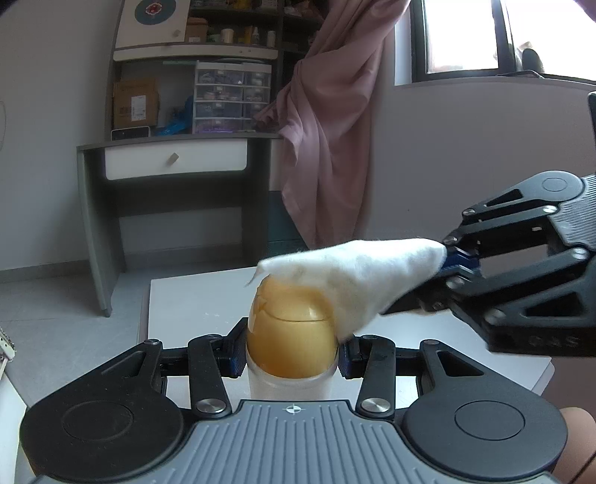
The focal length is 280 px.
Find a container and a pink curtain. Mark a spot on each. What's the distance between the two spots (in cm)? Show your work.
Container: pixel (291, 335), depth ≈ 9.5 cm
Pink curtain: pixel (328, 141), depth ≈ 106.5 cm
Gap in the image plane ≈ 53.0 cm
Depth gap = 106.5 - 9.5 = 97.0 cm
Distance = sqrt(gap in the image plane^2 + depth gap^2) = sqrt(53.0^2 + 97.0^2) = 110.5 cm
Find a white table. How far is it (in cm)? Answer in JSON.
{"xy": [194, 298], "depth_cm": 34.5}
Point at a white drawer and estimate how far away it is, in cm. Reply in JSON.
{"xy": [175, 164], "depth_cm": 92.2}
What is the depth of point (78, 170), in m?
0.768
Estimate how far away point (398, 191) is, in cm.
98.8
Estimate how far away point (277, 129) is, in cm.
111.6
